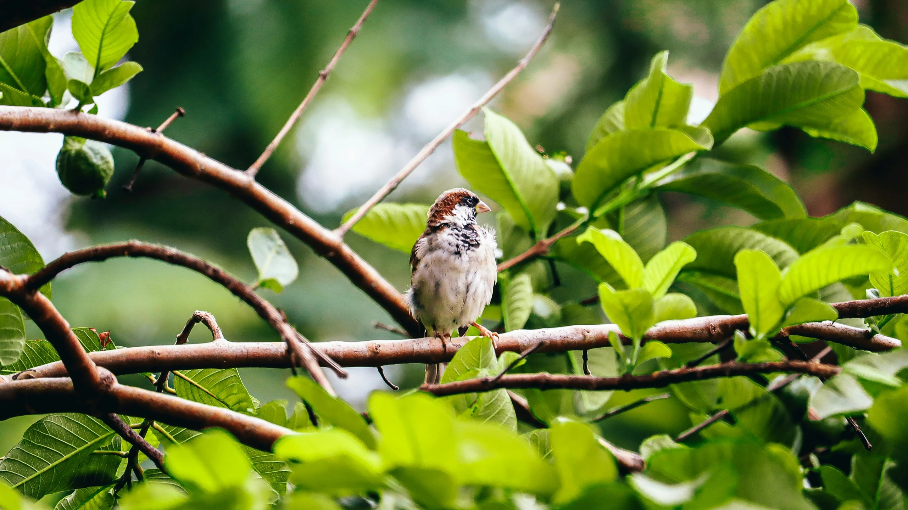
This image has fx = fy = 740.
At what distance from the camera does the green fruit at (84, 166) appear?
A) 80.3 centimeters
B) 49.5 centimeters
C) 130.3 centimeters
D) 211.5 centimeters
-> B
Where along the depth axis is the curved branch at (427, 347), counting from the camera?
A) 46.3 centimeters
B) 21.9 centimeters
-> A
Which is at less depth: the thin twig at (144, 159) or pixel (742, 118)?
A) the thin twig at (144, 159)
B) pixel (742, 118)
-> A
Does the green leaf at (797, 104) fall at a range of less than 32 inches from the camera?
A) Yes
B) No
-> A
